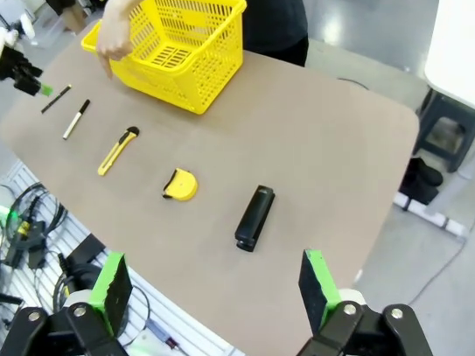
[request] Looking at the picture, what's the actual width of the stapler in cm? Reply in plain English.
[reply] I'd estimate 3.8 cm.
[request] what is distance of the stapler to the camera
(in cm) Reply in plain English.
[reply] 53.6 cm or so.
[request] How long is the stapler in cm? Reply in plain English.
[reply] 11.9 cm end to end.
